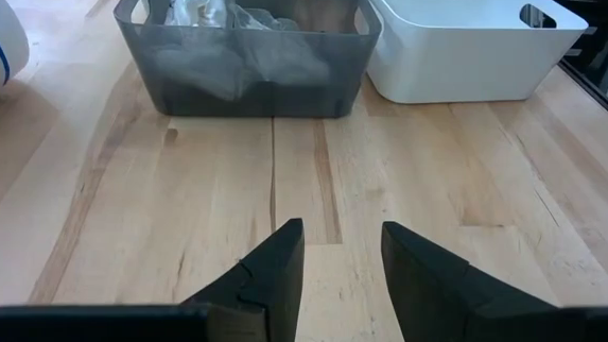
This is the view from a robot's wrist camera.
Question: Less than 60 centimetres from the camera: is that where the surface at 441,188 is? Answer yes or no.
Answer: yes

Question: which one closer to camera, the surface at 115,278 or the surface at 102,19? Use a full sentence.
Answer: Out of the surface at 115,278 and the surface at 102,19, closest to the camera is the surface at 115,278.

Question: Compute the depth of the surface at 197,192 in camera coordinates. Roughly is fine. Use a full sentence.
Answer: The estimated depth of the surface at 197,192 from the camera is 27 centimetres.

Question: farther from camera: the surface at 184,258 than the surface at 453,90? Answer yes or no.
Answer: no

Question: Could you estimate how far the surface at 478,142 is from the camera? Roughly is fine. Use a full sentence.
Answer: In this image, the depth of the surface at 478,142 is roughly 33 centimetres.

